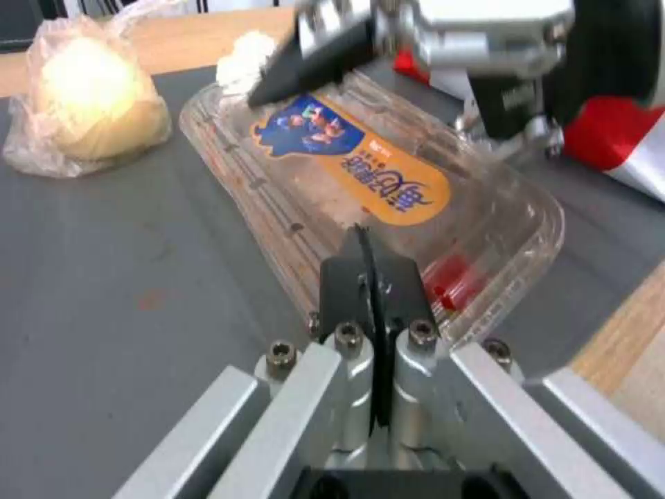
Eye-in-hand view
Question: Estimate the camera's range to the spot at pixel (564,264). Use cm. Roughly is fine. Answer in JSON.
Answer: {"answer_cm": 19}

Question: If I'm looking through this camera, how far away is the spot at pixel (472,263), in cm? Roughly is fine. Answer in JSON.
Answer: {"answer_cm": 19}

Question: What's the distance to the spot at pixel (636,346) from the camera position, in cm? Roughly is fine. Answer in JSON.
Answer: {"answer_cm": 15}

Question: How far is the spot at pixel (417,293) from me, looking through this camera, in cm? Roughly is fine. Answer in JSON.
Answer: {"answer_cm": 11}

Question: Say whether the spot at pixel (607,425) is located less than 4 cm from the camera that shot this. Answer in JSON.
Answer: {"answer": false}

Question: So how far away from us is the spot at pixel (222,432) in this picture, in cm? Roughly is fine. Answer in JSON.
Answer: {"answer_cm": 7}

